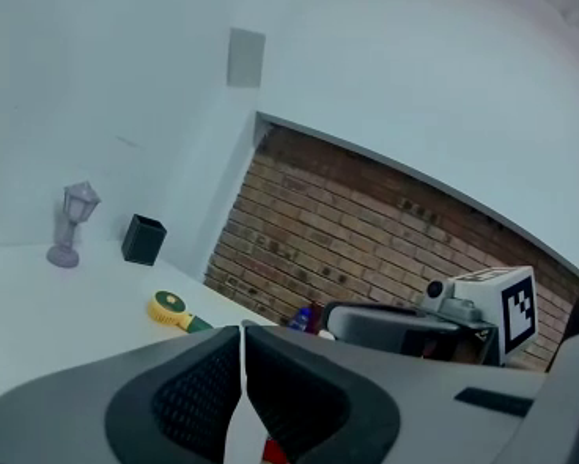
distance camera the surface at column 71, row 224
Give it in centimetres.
36.8 cm
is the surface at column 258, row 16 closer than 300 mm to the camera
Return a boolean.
false
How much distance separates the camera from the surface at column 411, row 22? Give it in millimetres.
825 mm
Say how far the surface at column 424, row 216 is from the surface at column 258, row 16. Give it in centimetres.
105.0 cm
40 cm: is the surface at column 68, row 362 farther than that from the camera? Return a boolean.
false
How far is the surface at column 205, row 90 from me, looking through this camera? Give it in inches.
28.4 in
